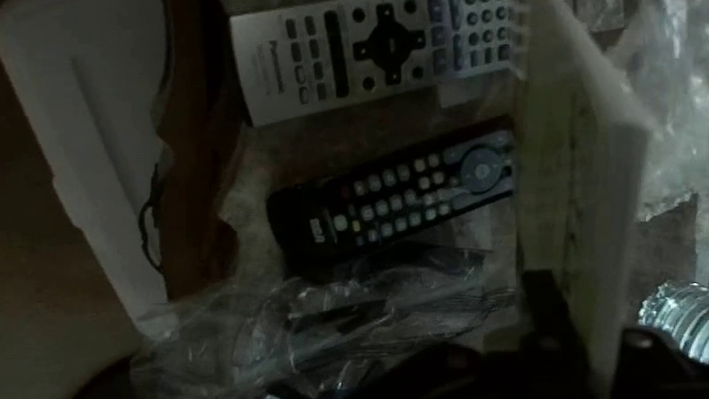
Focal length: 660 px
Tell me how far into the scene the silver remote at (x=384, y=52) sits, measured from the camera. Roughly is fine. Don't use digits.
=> thirty-two centimetres
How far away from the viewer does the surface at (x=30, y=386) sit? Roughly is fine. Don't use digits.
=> ninety-three centimetres
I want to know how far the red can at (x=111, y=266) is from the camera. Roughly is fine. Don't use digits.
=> no red can visible
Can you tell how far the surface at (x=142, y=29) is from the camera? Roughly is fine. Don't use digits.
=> sixty-nine centimetres
